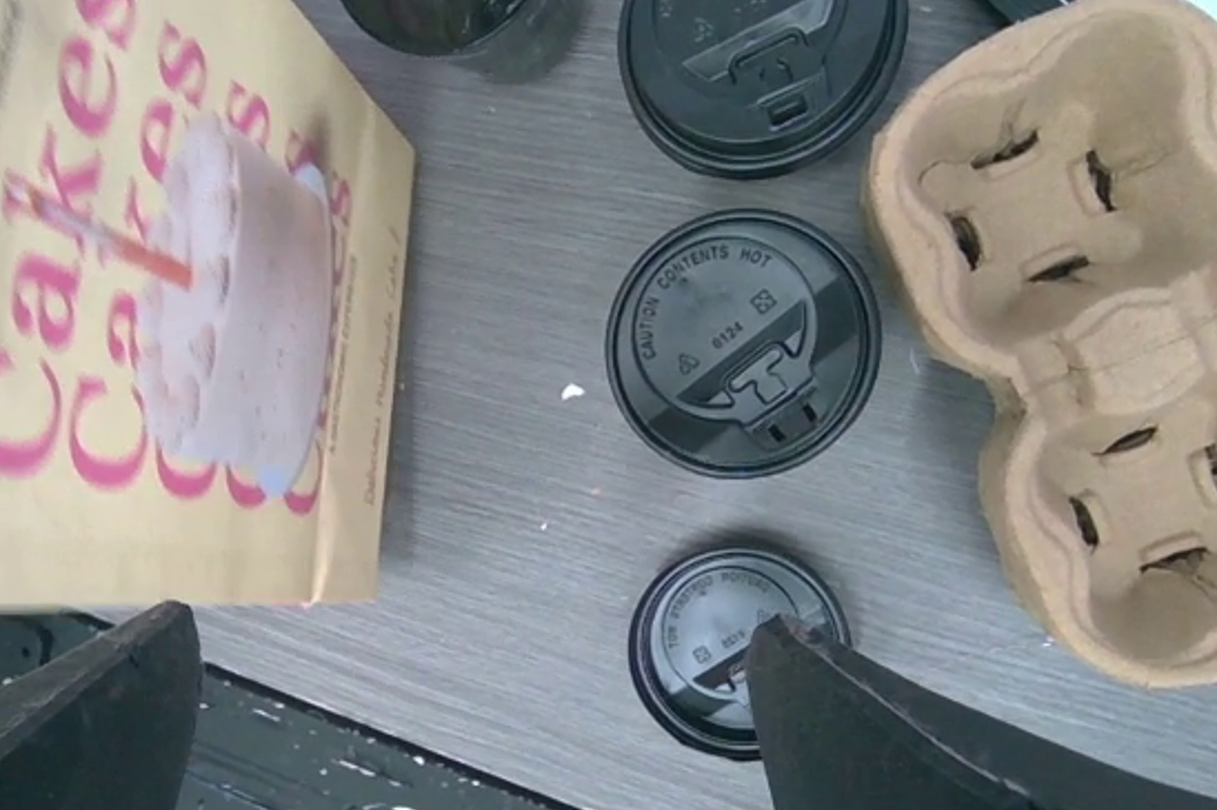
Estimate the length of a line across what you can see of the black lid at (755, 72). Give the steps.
True size ≈ 8.4 cm
Edge pixels: (622, 72), (893, 72)
Size in pixels = 893 − 622 = 271 px
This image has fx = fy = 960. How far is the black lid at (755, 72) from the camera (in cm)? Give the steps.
Depth = focal length × true size / size in pixels = 960 × 8.4 / 271 = 29.8 cm
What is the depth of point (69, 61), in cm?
22.0
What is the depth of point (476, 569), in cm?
46.4
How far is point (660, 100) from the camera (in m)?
0.308
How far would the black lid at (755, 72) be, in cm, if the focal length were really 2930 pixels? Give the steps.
Depth = focal length × true size / size in pixels = 2930 × 8.4 / 271 = 90.8 cm
